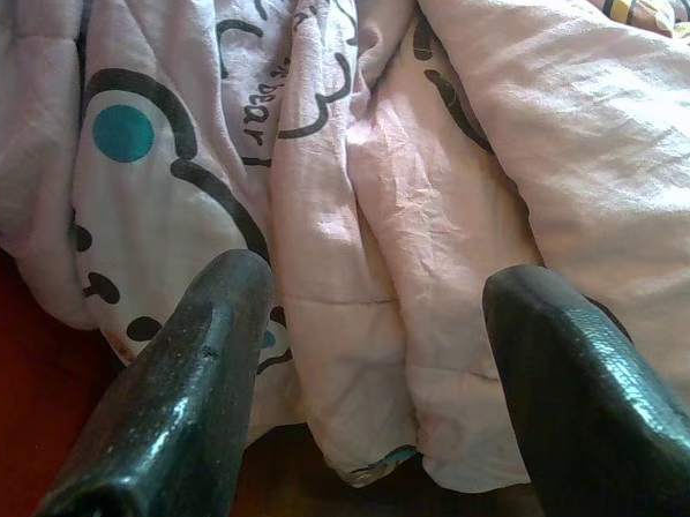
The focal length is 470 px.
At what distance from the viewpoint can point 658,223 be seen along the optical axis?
0.207 meters

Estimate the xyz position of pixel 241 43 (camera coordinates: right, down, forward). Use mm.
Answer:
(-55, -114, 244)

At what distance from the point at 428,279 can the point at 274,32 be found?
0.519ft

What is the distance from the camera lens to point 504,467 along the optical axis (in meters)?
0.292

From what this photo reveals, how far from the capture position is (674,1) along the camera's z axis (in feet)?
0.915

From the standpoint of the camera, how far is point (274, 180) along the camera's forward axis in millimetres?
238

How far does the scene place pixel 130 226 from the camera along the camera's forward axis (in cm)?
24.1

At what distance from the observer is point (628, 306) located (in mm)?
212

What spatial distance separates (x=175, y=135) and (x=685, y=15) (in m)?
0.303

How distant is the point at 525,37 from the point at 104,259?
250 millimetres

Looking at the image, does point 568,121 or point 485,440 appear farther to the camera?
point 485,440

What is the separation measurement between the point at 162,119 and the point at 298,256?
0.310ft

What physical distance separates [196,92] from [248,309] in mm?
180

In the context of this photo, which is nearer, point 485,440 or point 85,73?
point 85,73

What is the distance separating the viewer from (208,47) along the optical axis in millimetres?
225

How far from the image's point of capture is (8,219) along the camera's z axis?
241 millimetres

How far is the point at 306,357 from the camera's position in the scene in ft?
0.876

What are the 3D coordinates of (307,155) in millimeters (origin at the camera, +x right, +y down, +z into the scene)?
(-19, -52, 237)

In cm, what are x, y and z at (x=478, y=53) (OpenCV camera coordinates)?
(6.9, -10.7, 24.1)

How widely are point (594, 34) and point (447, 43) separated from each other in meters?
0.073
